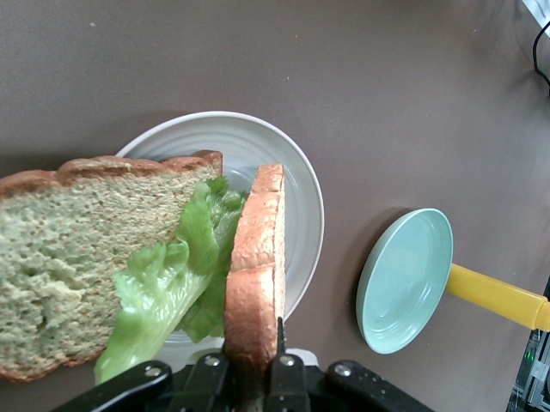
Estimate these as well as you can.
Query: How far does the surface at (x=17, y=264) lie from the point of view of this shot?
(1) 247 millimeters
(2) 145 millimeters
Result: 2
Query: which of the beige plate at (x=296, y=177) and the mint-green plate at (x=405, y=283) does the camera see from farther away
(1) the beige plate
(2) the mint-green plate
Result: 2
Query: Figure out whether the surface at (x=41, y=17) or the surface at (x=436, y=186) is nearer the camera.
(1) the surface at (x=436, y=186)
(2) the surface at (x=41, y=17)
Result: 2
